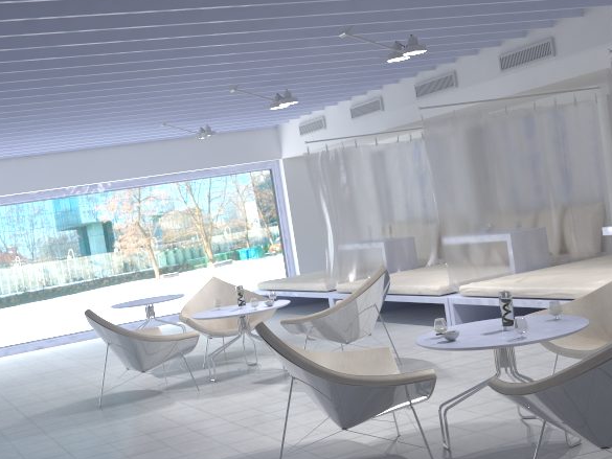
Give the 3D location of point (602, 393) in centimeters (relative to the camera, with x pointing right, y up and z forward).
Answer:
(106, -59, 338)

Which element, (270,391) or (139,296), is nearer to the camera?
(270,391)

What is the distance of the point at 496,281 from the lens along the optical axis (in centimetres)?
798

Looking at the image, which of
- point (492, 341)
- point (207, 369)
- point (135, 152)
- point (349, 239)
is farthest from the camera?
point (135, 152)

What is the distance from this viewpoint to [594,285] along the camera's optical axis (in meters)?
6.78

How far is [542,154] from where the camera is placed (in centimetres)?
878

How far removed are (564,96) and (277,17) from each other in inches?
183

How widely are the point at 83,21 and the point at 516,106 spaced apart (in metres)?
6.05

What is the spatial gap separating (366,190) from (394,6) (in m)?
4.45

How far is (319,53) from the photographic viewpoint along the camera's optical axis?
7.47 meters

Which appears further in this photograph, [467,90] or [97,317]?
[467,90]

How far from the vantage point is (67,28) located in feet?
17.0

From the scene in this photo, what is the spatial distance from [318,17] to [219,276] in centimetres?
863

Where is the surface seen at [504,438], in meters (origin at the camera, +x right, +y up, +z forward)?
(0.98, -1.03, 4.60)

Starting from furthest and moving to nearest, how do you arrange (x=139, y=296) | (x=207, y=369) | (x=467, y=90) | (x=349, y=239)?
(x=139, y=296) → (x=349, y=239) → (x=467, y=90) → (x=207, y=369)

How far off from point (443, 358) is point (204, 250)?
25.9 ft

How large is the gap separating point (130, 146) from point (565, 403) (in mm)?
9468

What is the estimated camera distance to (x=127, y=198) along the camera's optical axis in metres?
13.9

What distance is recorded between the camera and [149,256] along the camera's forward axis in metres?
14.0

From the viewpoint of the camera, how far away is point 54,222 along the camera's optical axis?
44.0 ft

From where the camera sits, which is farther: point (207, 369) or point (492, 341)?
point (207, 369)

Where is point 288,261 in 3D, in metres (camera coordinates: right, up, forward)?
(-0.26, -0.46, 13.25)

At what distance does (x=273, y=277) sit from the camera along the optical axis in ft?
49.0
